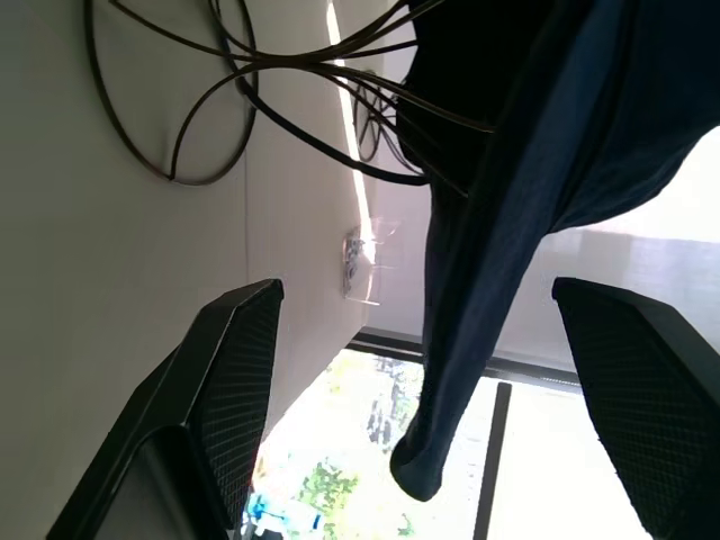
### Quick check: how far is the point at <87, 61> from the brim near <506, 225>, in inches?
About 9.0 in

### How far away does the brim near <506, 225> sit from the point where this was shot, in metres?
About 0.092 m

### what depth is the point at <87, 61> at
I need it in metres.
About 0.219 m

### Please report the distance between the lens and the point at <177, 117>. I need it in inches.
About 11.1 in

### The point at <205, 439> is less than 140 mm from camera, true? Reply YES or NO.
YES

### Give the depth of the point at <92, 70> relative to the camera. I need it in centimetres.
About 22.2 cm

